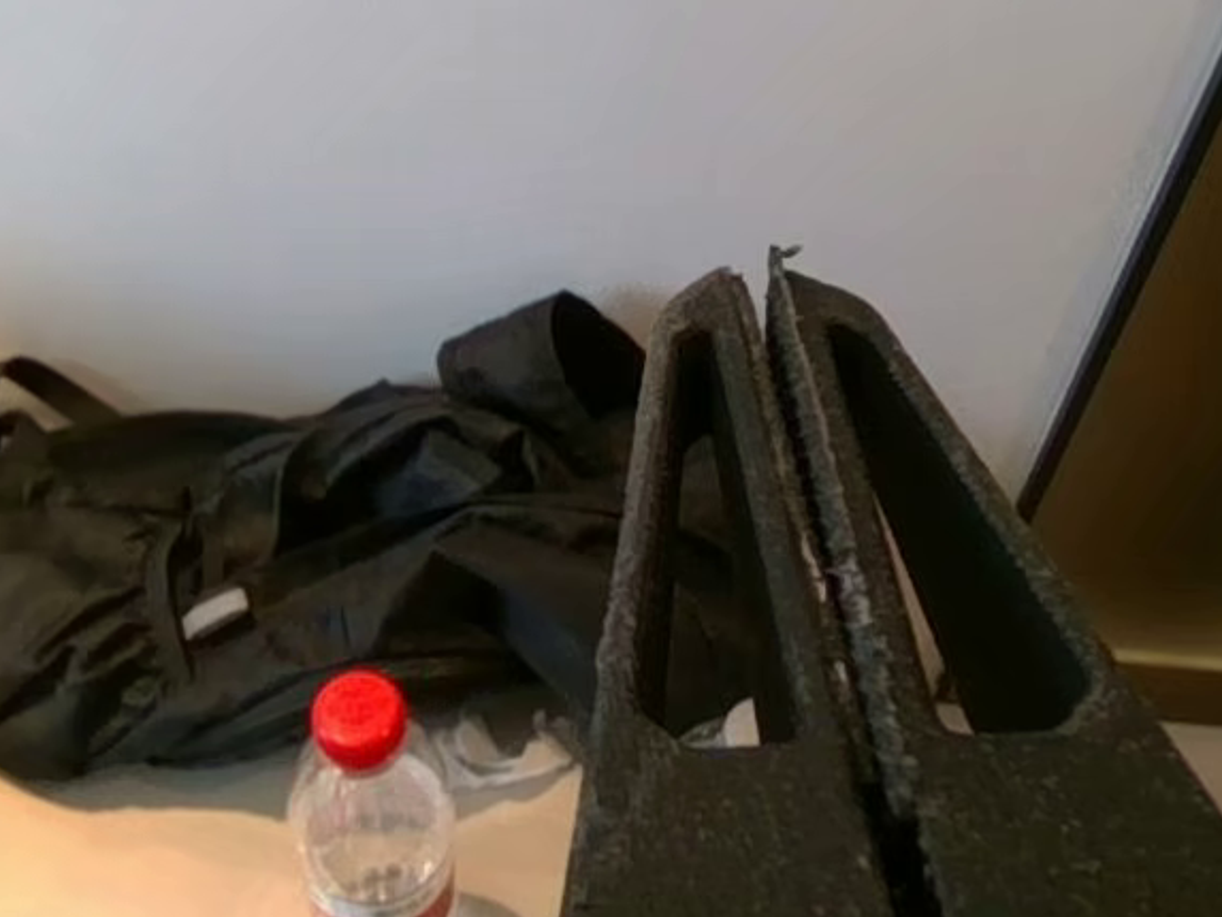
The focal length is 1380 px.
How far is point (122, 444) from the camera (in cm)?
79.4
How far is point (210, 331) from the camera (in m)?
0.852
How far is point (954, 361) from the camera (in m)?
0.833
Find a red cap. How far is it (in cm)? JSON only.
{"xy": [361, 704], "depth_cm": 50.3}
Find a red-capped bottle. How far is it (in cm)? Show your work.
Location: (370, 800)
Edges: (300, 854), (452, 818)
Size in pixels = √((452 − 300)² + (854 − 818)²) = 156 px
Real size ≈ 6.0 cm
Distance = focal length × real size ÷ size in pixels = 1380 × 6.0 ÷ 156 = 53.1 cm
